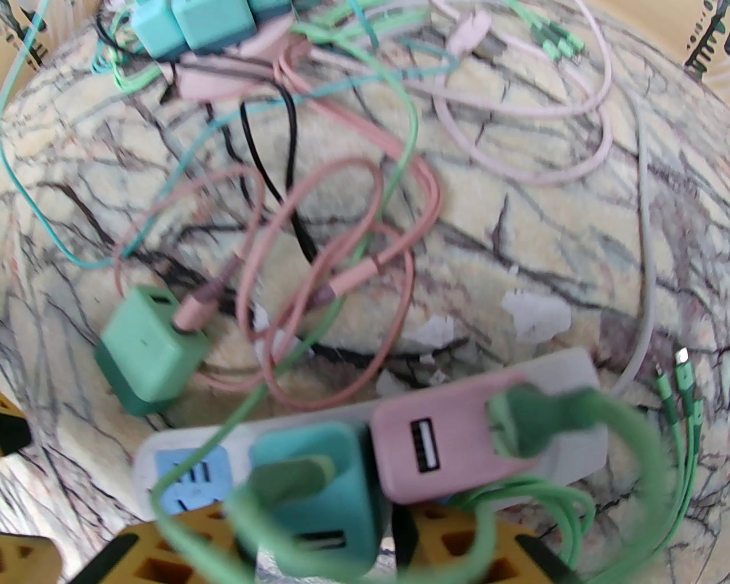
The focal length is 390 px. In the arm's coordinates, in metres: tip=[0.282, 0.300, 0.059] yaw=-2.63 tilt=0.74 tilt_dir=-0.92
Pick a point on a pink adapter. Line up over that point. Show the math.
Pink adapter: at (434, 445)
Where the gripper would land: (337, 486)
Error right in the picture ≈ 0.023 m
Error up in the picture ≈ 0.012 m
Picture right, in the arm's axes = (cos(yaw), sin(yaw)) = (cos(-2.63), sin(-2.63)) = (-0.872, -0.490)
Picture up, in the arm's axes = (-sin(yaw), cos(yaw)) = (0.490, -0.872)
Move = error right * picture right + error up * picture up = 0.023 * (-0.872, -0.490) + 0.012 * (0.490, -0.872) = (-0.014, -0.022) m
Goal = tip + move = (0.282, 0.300) + (-0.014, -0.022) = (0.268, 0.278) m
Length of the move = sqrt((-0.014)^2 + (-0.022)^2) = 0.026 m
Lined up to begin with (within 0.02 m)? 0.026 >= 0.02, so no
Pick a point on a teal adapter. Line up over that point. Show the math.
Teal adapter: at (145, 360)
Where the gripper would land: (337, 486)
Error right in the picture ≈ -0.080 m
Error up in the picture ≈ 0.036 m
Picture right, in the arm's axes = (cos(yaw), sin(yaw)) = (cos(-2.63), sin(-2.63)) = (-0.872, -0.490)
Picture up, in the arm's axes = (-sin(yaw), cos(yaw)) = (0.490, -0.872)
Move = error right * picture right + error up * picture up = -0.080 * (-0.872, -0.490) + 0.036 * (0.490, -0.872) = (0.087, 0.008) m
Goal = tip + move = (0.282, 0.300) + (0.087, 0.008) = (0.369, 0.308) m
Length of the move = sqrt(0.087^2 + 0.008^2) = 0.087 m
Lined up to begin with (within 0.02 m)? 0.087 >= 0.02, so no
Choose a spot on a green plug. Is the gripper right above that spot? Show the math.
Green plug: at (526, 418)
Where the gripper would land: (337, 486)
Error right in the picture ≈ 0.042 m
Error up in the picture ≈ 0.017 m
Picture right, in the arm's axes = (cos(yaw), sin(yaw)) = (cos(-2.63), sin(-2.63)) = (-0.872, -0.490)
Picture up, in the arm's axes = (-sin(yaw), cos(yaw)) = (0.490, -0.872)
Move = error right * picture right + error up * picture up = 0.042 * (-0.872, -0.490) + 0.017 * (0.490, -0.872) = (-0.028, -0.035) m
Goal = tip + move = (0.282, 0.300) + (-0.028, -0.035) = (0.254, 0.265) m
Length of the move = sqrt((-0.028)^2 + (-0.035)^2) = 0.045 m
Lined up (within 0.02 m)? 0.045 >= 0.02, so no
